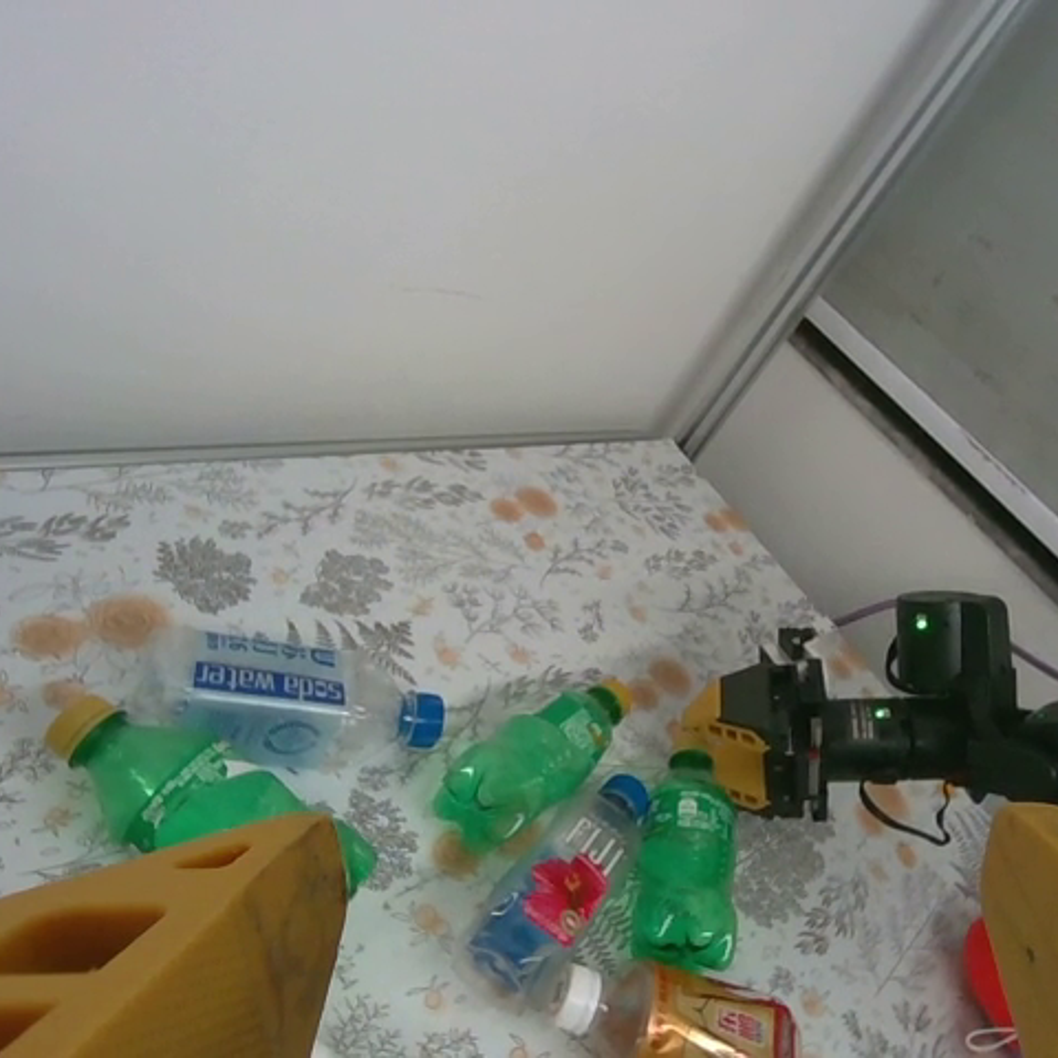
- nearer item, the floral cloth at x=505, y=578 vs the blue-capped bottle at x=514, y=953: the blue-capped bottle
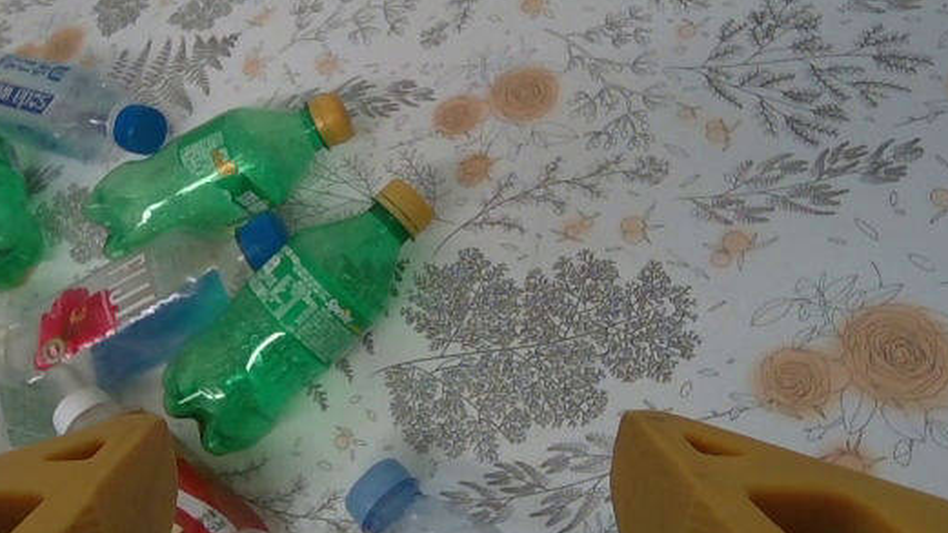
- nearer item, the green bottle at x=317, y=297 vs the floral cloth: the green bottle
